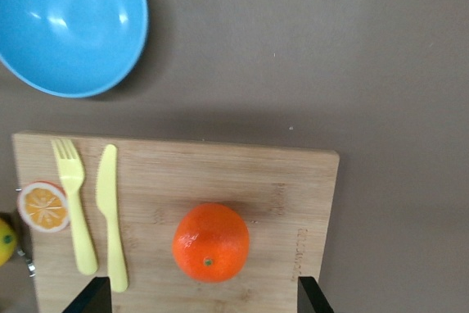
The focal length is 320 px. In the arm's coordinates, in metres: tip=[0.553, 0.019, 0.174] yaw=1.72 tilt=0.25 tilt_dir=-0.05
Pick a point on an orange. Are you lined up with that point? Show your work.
Orange: at (210, 242)
Where the gripper would land: (223, 171)
Error right in the picture: about -0.009 m
Error up in the picture: about -0.046 m
Picture right, in the arm's axes = (cos(yaw), sin(yaw)) = (cos(1.72), sin(1.72)) = (-0.149, 0.989)
Picture up, in the arm's axes = (-sin(yaw), cos(yaw)) = (-0.989, -0.149)
Move = error right * picture right + error up * picture up = -0.009 * (-0.149, 0.989) + (-0.046) * (-0.989, -0.149) = (0.047, -0.002) m
New position = tip + move = (0.553, 0.019) + (0.047, -0.002) = (0.600, 0.017) m
Distance to move = sqrt(0.047^2 + (-0.002)^2) = 0.047 m
Lined up (within 0.02 m)? 0.047 >= 0.02, so no
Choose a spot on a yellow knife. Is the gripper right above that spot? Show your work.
Yellow knife: at (112, 217)
Where the gripper would land: (223, 171)
Error right in the picture: about -0.119 m
Error up in the picture: about -0.050 m
Picture right, in the arm's axes = (cos(yaw), sin(yaw)) = (cos(1.72), sin(1.72)) = (-0.149, 0.989)
Picture up, in the arm's axes = (-sin(yaw), cos(yaw)) = (-0.989, -0.149)
Move = error right * picture right + error up * picture up = -0.119 * (-0.149, 0.989) + (-0.050) * (-0.989, -0.149) = (0.067, -0.110) m
New position = tip + move = (0.553, 0.019) + (0.067, -0.110) = (0.620, -0.091) m
Distance to move = sqrt(0.067^2 + (-0.110)^2) = 0.129 m
Lined up (within 0.02 m)? 0.129 >= 0.02, so no
